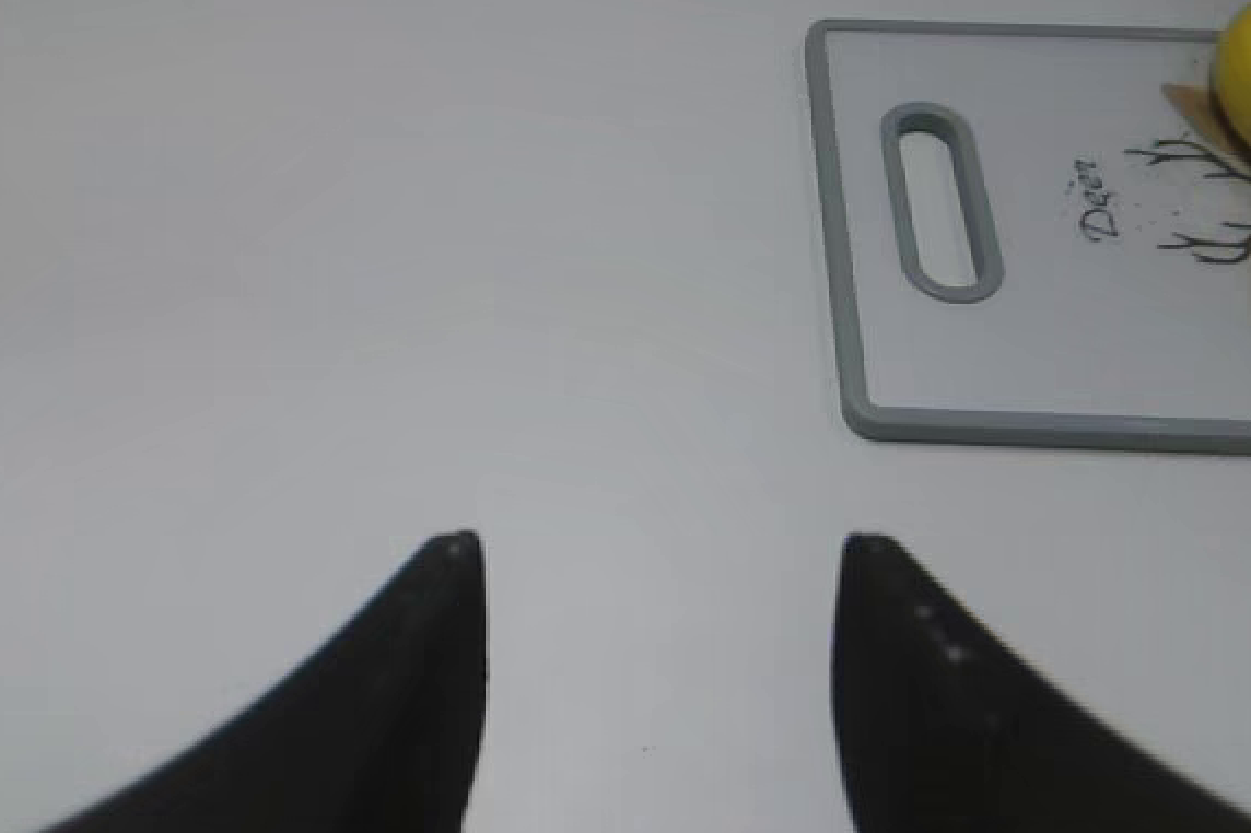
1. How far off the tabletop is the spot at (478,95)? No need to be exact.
0cm
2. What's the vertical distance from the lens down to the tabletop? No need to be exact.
34cm
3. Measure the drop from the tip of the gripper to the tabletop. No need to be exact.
22cm
